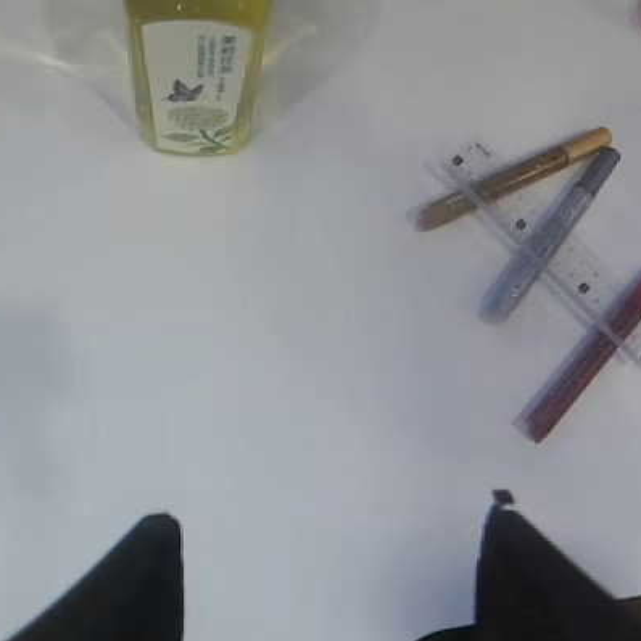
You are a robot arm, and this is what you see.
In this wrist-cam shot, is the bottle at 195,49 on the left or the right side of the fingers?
left
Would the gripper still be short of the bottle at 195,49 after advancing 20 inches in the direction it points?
no
